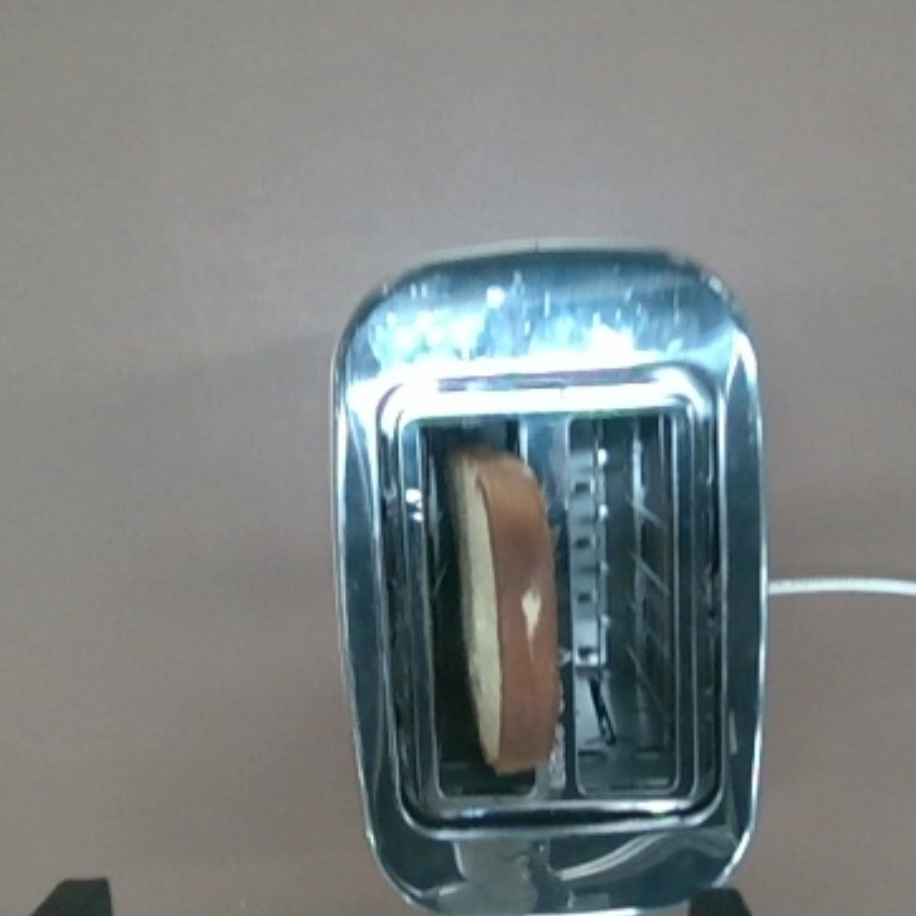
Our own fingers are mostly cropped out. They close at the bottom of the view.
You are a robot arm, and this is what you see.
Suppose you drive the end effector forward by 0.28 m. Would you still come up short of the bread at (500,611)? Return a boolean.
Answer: false
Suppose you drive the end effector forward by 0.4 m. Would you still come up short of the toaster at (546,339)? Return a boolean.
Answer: false
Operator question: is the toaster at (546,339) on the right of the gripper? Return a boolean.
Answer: true
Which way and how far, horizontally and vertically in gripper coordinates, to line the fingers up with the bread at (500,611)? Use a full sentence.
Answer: To line the gripper up with the bread at (500,611) in its own frame, it should move 2.0 cm right and 2.6 cm up.
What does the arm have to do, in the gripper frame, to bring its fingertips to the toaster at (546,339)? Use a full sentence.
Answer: In the end effector's own frame, reaching the toaster at (546,339) takes a move of 3.6 cm right, 11.2 cm up and 18.3 cm forward.
